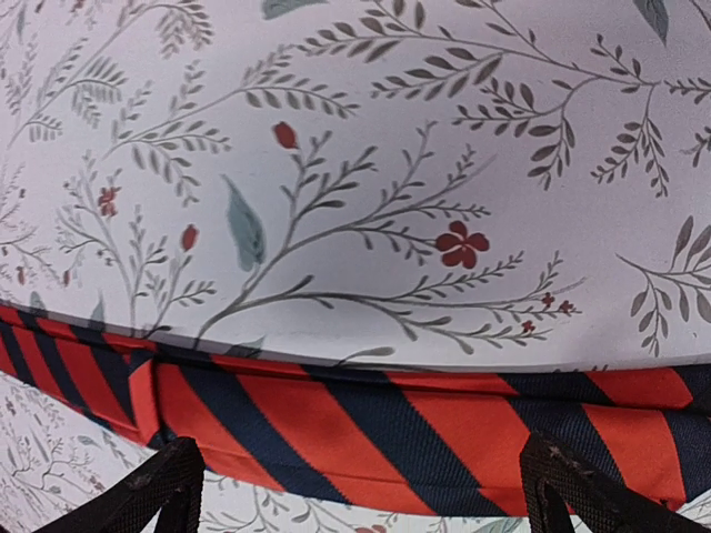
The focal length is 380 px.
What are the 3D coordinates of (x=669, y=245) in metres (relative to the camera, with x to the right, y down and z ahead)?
(0.100, -0.006, 0.093)

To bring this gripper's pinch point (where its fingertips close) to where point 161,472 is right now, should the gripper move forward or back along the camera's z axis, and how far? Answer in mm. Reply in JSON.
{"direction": "back", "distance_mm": 22}

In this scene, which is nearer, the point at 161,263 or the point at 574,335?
the point at 574,335

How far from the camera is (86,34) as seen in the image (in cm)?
12.4

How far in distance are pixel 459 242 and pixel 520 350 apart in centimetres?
3.9

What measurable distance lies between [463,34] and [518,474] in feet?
0.460

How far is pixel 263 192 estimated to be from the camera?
11.8cm

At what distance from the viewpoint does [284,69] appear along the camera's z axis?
110 millimetres

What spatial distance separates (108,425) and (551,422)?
19.0 centimetres

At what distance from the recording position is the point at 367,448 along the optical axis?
0.113 meters

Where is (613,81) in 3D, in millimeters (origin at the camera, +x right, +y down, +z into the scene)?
(79, -56, 89)

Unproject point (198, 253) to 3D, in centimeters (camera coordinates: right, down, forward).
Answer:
(-5.6, -0.4, 12.6)

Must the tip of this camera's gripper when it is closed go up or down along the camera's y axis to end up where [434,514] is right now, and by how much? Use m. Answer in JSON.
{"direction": "down", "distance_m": 0.041}

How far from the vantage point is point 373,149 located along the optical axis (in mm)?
108

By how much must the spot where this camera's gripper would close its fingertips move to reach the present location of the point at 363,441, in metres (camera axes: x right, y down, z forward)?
(0.001, 0.005, 0.020)

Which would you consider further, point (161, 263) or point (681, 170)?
point (161, 263)

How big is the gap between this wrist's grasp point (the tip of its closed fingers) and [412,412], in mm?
24

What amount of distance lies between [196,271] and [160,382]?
4.6 cm

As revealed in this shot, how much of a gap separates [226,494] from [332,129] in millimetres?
160

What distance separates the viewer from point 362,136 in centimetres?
10.8

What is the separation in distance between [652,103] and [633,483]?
128 mm

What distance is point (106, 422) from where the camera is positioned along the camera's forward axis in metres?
0.144

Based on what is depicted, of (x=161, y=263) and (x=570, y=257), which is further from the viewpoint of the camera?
(x=161, y=263)

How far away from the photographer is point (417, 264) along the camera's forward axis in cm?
11.1

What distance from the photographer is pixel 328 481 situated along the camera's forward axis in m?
0.123
